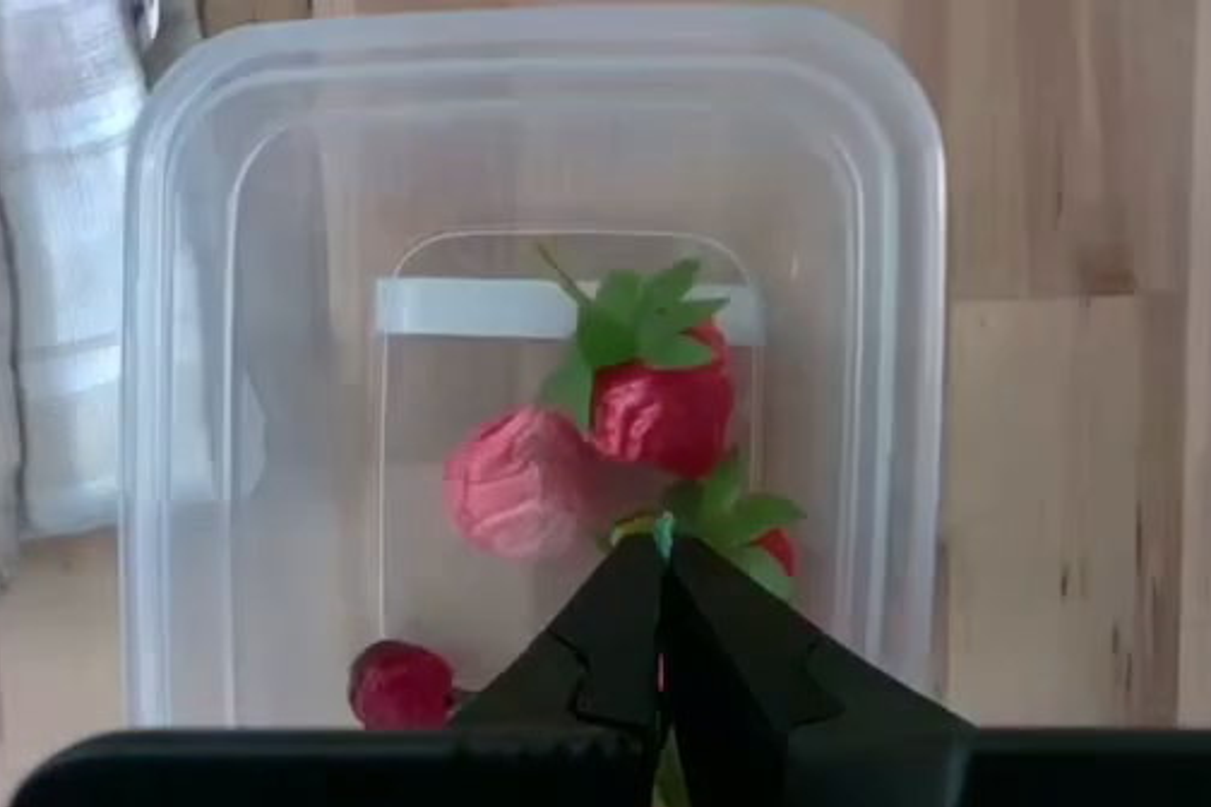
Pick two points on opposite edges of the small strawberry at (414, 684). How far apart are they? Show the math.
True size ≈ 2.0 cm
Endpoints: (352, 684), (450, 684)
Apparent size = 450 - 352 = 98 px
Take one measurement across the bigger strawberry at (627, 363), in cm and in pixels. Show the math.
True size ≈ 3.1 cm
Endpoints: (561, 363), (726, 363)
Apparent size = 726 - 561 = 165 px
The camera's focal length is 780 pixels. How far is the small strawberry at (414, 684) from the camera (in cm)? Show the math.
Depth = focal length * true size / apparent size = 780 * 2.0 / 98 = 15.9 cm
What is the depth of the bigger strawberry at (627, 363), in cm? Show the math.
Depth = focal length * true size / apparent size = 780 * 3.1 / 165 = 14.7 cm
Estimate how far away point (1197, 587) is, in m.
0.154
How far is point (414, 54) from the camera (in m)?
0.116
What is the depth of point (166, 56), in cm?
16.3
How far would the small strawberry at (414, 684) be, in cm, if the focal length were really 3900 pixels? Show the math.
Depth = focal length * true size / apparent size = 3900 * 2.0 / 98 = 79.6 cm
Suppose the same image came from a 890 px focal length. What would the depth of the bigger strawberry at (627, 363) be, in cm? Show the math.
Depth = focal length * true size / apparent size = 890 * 3.1 / 165 = 16.7 cm
